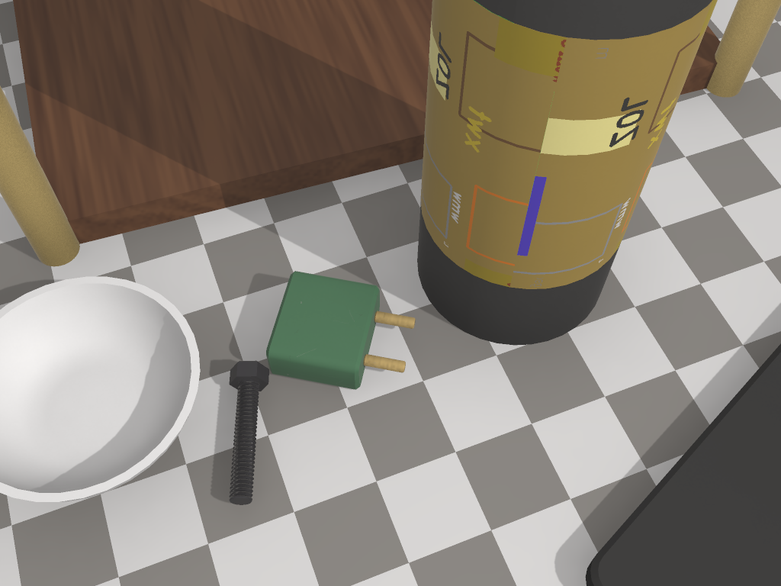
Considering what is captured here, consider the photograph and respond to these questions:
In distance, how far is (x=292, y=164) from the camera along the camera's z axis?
360 millimetres

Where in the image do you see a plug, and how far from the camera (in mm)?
(329,331), 315 mm

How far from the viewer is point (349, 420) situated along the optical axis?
31.6 centimetres

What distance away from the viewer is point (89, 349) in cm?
32.5

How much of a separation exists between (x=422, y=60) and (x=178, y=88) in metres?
0.110

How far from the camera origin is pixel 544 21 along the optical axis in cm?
20.5

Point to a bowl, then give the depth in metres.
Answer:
(90, 386), 0.318 metres

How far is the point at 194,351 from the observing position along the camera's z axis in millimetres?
302

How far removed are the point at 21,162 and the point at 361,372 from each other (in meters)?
0.141

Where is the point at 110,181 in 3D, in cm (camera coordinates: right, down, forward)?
(-11.5, -4.6, 35.5)

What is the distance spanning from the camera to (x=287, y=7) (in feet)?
1.355

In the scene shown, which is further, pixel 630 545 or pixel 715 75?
pixel 715 75

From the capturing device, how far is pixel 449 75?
0.794 ft

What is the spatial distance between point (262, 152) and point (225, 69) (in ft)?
0.175

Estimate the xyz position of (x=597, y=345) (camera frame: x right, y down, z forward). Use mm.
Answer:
(80, 20, 333)

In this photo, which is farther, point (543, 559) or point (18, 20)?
point (18, 20)

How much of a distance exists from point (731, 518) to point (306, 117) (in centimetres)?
23.0

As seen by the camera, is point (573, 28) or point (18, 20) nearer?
point (573, 28)

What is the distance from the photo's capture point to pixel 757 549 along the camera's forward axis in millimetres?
279
